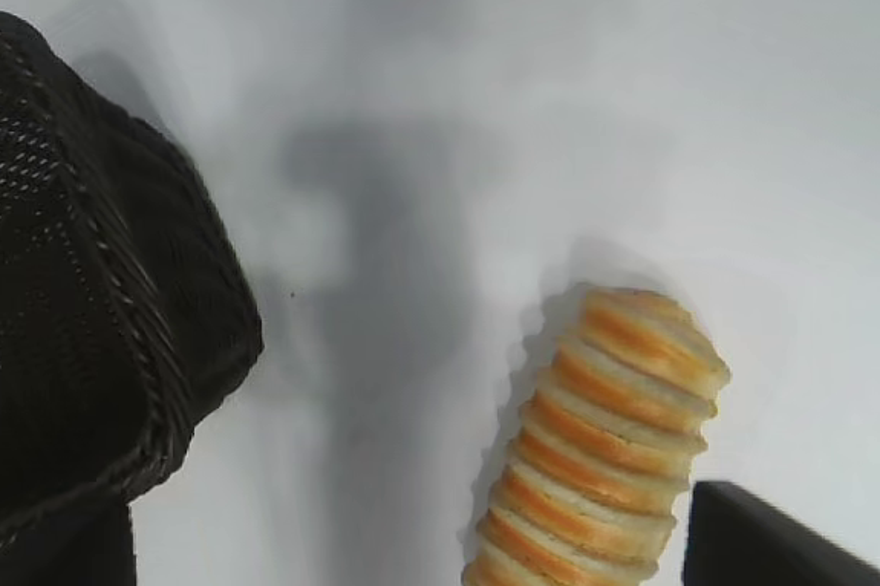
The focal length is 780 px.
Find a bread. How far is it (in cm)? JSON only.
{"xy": [597, 481], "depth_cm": 25.6}
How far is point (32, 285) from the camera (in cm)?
38.9
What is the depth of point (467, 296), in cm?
32.1
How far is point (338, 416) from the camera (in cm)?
34.7
